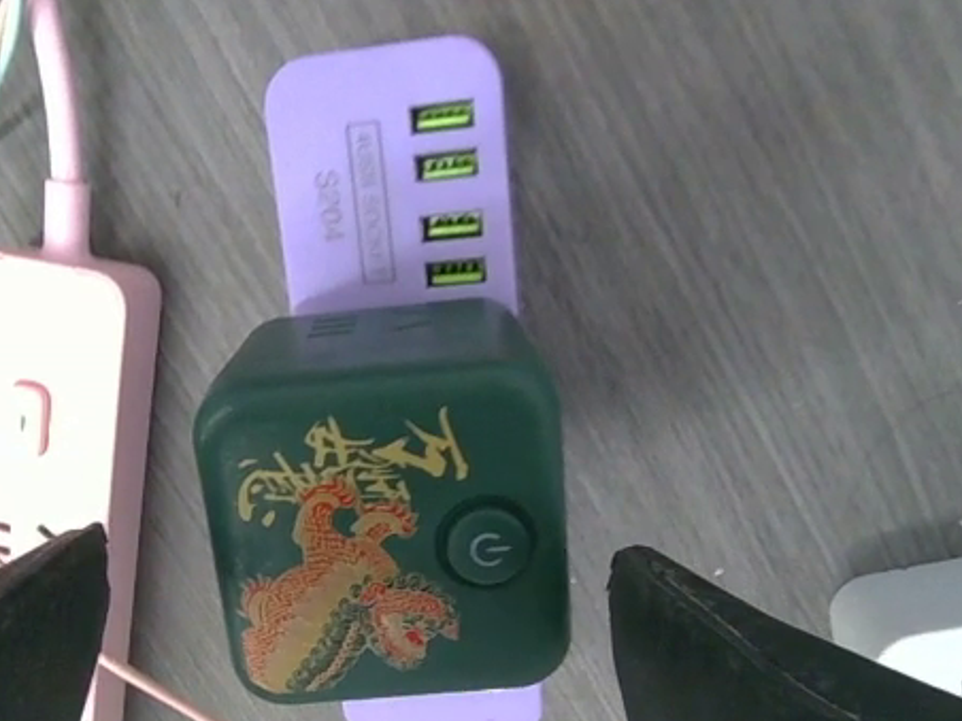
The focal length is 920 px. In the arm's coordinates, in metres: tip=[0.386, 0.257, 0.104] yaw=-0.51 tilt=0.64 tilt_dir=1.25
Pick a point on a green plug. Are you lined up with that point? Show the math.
Green plug: pixel (382, 498)
Going straight down, the gripper lands at: (354, 553)
Gap right in the image ≈ 0.005 m
Gap up in the image ≈ 0.012 m
Image right, in the arm's axes = (cos(yaw), sin(yaw)) = (cos(-0.51), sin(-0.51)) = (0.873, -0.488)
Image up, in the arm's axes = (-sin(yaw), cos(yaw)) = (0.488, 0.873)
Move = gap right * image right + gap up * image up = 0.005 * (0.873, -0.488) + 0.012 * (0.488, 0.873) = (0.010, 0.008) m
New position = tip + move = (0.386, 0.257) + (0.010, 0.008) = (0.396, 0.265) m
Length of the move = sqrt(0.010^2 + 0.008^2) = 0.013 m
Lined up (within 0.02 m)? 0.013 < 0.02, so yes
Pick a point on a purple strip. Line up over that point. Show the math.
Purple strip: pixel (369, 173)
Going straight down, the gripper lands at: (354, 553)
Gap right in the image ≈ -0.006 m
Gap up in the image ≈ 0.062 m
Image right, in the arm's axes = (cos(yaw), sin(yaw)) = (cos(-0.51), sin(-0.51)) = (0.873, -0.488)
Image up, in the arm's axes = (-sin(yaw), cos(yaw)) = (0.488, 0.873)
Move = gap right * image right + gap up * image up = -0.006 * (0.873, -0.488) + 0.062 * (0.488, 0.873) = (0.025, 0.057) m
New position = tip + move = (0.386, 0.257) + (0.025, 0.057) = (0.411, 0.314) m
Length of the move = sqrt(0.025^2 + 0.057^2) = 0.062 m
Lined up before the move (within 0.02 m)? 0.062 >= 0.02, so no
